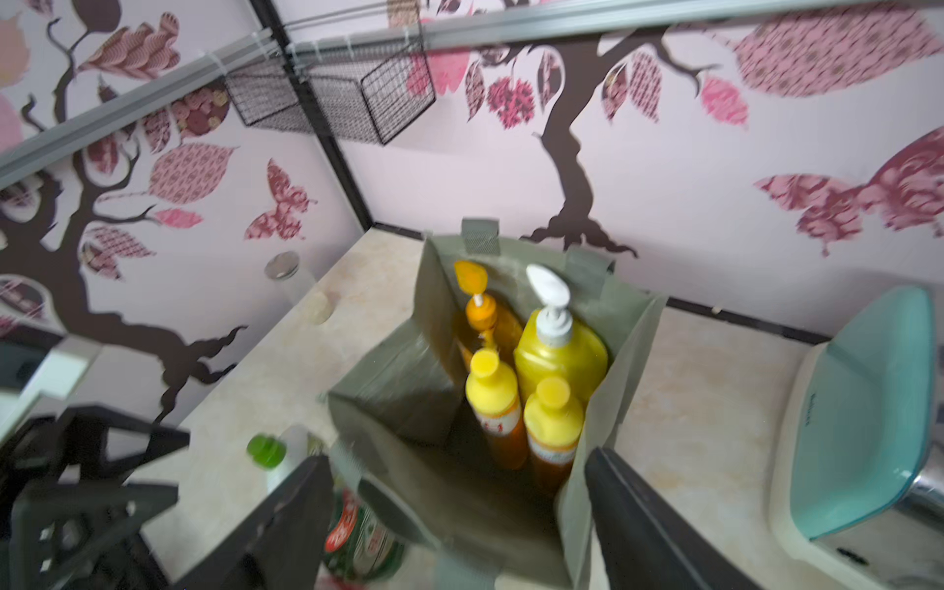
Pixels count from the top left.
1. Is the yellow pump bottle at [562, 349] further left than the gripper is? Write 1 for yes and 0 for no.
0
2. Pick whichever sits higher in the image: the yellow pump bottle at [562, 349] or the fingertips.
the yellow pump bottle at [562, 349]
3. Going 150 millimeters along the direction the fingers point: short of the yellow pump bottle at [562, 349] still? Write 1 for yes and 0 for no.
1
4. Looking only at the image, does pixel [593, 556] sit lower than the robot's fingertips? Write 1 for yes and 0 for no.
1
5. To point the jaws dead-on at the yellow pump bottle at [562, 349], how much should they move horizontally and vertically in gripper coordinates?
right by 99 millimeters, down by 112 millimeters
